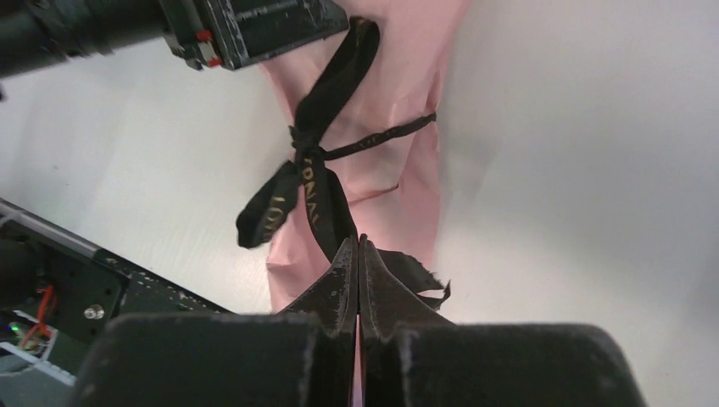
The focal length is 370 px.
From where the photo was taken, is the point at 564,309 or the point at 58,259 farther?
the point at 58,259

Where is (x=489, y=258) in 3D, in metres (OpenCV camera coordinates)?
(0.101, 0.043, 0.291)

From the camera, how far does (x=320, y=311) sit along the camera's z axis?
78 mm

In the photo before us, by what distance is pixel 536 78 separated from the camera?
0.283m

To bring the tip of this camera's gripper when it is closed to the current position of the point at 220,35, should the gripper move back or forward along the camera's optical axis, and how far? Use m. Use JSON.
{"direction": "forward", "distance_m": 0.035}

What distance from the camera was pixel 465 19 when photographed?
28.8 cm

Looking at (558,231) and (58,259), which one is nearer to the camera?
(558,231)

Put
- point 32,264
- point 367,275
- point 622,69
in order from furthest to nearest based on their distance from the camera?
point 32,264 → point 622,69 → point 367,275

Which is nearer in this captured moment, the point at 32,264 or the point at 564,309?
the point at 564,309

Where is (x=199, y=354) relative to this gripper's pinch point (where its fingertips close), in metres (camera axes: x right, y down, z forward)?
(-0.012, -0.004, -0.118)

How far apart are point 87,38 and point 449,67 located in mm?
236

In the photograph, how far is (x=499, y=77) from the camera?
0.939 ft

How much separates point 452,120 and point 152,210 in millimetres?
272

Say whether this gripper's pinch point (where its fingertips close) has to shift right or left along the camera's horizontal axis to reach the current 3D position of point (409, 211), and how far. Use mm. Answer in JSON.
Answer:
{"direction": "right", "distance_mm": 39}

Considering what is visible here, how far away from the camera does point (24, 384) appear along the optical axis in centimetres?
34.4

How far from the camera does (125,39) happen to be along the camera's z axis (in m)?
0.197

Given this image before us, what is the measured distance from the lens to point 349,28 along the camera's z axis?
25.1 cm

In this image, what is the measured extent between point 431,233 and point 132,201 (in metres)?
0.266

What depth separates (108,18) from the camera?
0.186m

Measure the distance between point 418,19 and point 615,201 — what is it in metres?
0.202

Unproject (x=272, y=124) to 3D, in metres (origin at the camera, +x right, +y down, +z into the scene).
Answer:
(-0.076, -0.067, 0.309)

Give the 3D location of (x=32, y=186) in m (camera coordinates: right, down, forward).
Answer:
(-0.312, -0.017, 0.341)

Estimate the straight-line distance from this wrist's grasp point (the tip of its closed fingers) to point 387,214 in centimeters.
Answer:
13.9

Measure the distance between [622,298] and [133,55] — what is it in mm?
457

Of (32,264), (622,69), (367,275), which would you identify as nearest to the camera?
(367,275)

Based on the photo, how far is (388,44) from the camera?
25.8 cm

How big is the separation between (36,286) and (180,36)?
284mm
